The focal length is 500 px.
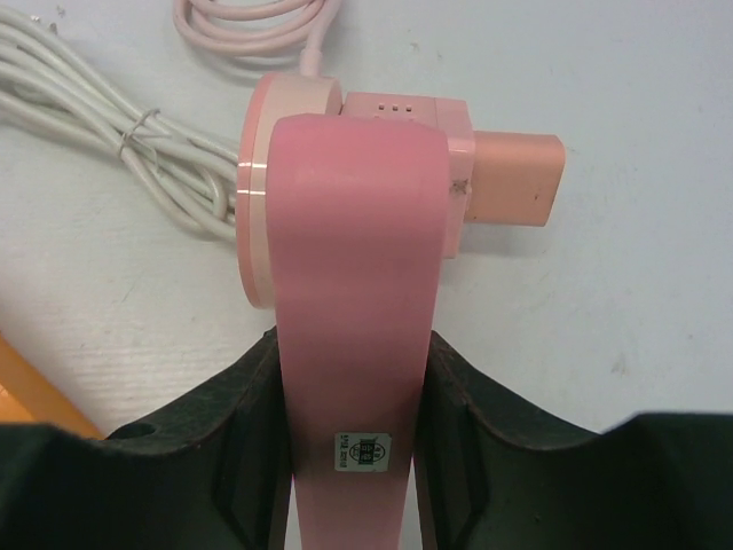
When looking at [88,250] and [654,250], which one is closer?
[88,250]

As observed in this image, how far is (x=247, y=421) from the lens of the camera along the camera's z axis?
8.0cm

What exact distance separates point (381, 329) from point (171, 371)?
17.7 cm

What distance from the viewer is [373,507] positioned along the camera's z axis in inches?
4.99

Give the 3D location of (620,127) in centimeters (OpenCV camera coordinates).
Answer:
(17.1, -9.9, 33.4)

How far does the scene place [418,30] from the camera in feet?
1.064

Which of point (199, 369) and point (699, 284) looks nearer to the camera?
point (199, 369)

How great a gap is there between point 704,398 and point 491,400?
0.270 metres

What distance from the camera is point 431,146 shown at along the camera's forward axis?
79 mm

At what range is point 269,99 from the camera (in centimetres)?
18.1

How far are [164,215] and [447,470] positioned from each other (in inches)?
8.67

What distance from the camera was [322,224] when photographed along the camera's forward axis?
7.7 cm

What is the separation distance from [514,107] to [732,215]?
0.164 metres

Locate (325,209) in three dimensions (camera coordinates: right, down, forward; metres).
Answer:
(-0.006, -0.010, 0.076)

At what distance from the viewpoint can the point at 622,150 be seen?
328mm

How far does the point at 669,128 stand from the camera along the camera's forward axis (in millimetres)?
342

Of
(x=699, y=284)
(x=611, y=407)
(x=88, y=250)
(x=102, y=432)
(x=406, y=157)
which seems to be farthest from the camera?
(x=699, y=284)

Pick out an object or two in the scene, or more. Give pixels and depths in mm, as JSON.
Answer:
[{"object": "salmon-pink rectangular block", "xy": [514, 178], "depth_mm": 219}, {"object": "flat plastic pink wedge", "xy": [355, 253], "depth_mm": 81}, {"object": "white table", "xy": [682, 287], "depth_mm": 306}]
